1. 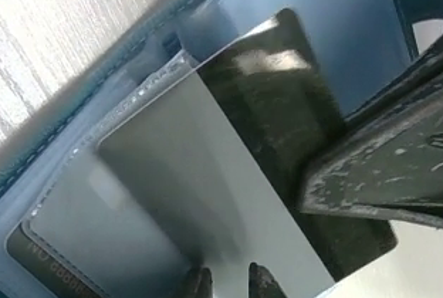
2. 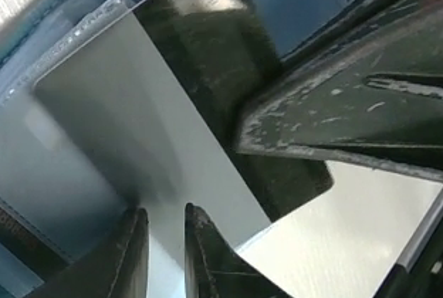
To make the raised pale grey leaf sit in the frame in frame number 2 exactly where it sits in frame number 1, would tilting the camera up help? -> yes
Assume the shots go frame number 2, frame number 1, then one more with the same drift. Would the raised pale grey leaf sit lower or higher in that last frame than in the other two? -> lower
